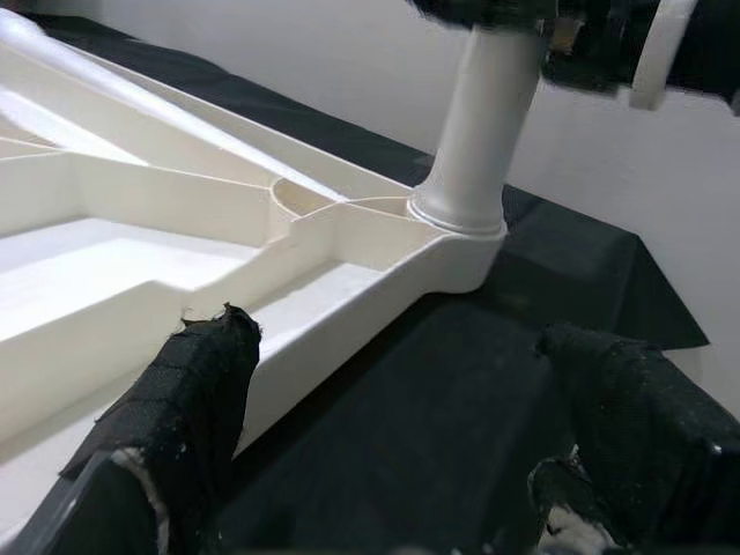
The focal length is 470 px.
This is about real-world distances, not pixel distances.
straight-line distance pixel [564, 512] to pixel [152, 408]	3 inches
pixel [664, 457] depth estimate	3 inches
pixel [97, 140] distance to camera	13 inches
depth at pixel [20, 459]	5 inches
